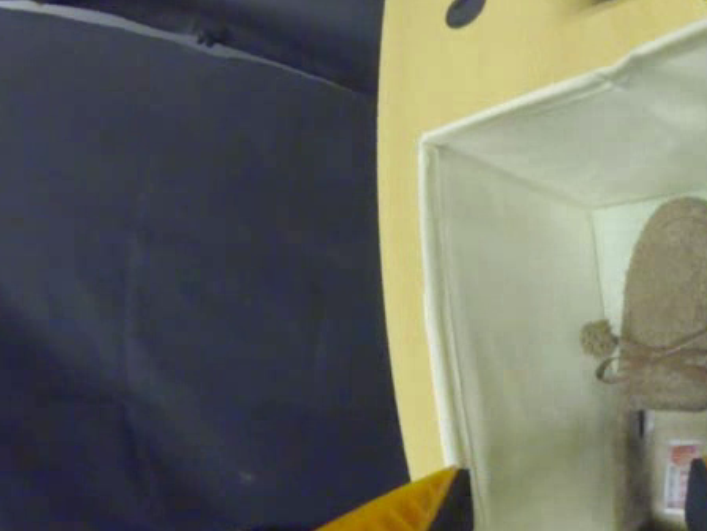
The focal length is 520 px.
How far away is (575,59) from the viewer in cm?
36.6

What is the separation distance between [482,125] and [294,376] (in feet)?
2.338

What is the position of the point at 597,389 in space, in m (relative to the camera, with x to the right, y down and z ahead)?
(0.144, 0.088, 0.281)

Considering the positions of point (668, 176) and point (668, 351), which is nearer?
point (668, 351)

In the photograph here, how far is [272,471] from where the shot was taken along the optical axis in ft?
2.683

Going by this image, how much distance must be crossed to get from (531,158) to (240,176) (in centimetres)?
63.5

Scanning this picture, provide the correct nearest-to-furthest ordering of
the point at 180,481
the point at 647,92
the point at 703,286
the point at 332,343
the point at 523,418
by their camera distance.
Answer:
the point at 647,92 < the point at 703,286 < the point at 523,418 < the point at 180,481 < the point at 332,343

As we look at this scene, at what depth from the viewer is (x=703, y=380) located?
0.205 meters

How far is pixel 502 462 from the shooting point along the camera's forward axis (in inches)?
9.01

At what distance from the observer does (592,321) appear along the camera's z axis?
0.291 metres

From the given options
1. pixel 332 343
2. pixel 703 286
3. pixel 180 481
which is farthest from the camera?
pixel 332 343

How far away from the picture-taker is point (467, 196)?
248 millimetres

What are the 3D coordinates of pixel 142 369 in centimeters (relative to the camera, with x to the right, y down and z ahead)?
(-33.5, 16.5, 72.9)

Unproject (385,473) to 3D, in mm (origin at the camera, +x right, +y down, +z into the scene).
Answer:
(33, 442, 914)

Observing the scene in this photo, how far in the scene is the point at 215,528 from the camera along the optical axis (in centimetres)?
76.0

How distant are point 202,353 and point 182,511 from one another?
29.8cm

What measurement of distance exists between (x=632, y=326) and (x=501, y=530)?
0.467 feet

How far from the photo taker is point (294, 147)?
85.8cm

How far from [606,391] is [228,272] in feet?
2.085

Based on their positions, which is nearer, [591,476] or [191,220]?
[591,476]

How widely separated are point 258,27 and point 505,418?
32.00 inches

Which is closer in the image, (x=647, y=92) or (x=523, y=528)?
(x=647, y=92)

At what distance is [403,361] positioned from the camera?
46.8cm
